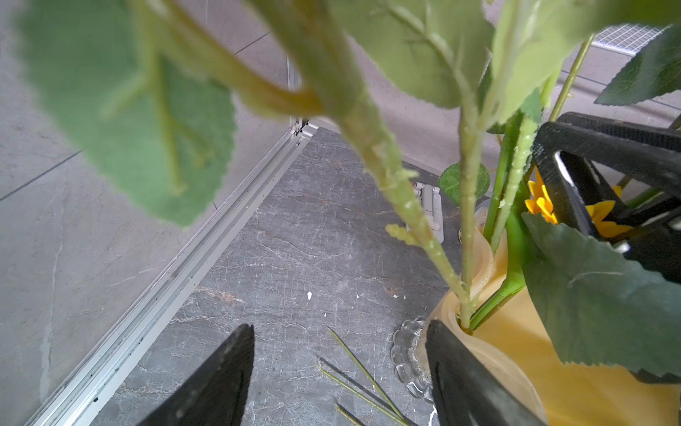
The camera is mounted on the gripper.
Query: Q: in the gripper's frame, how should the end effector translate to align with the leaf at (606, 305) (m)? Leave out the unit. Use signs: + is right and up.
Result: 0.116, 0.004
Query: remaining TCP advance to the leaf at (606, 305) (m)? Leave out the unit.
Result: 0.011
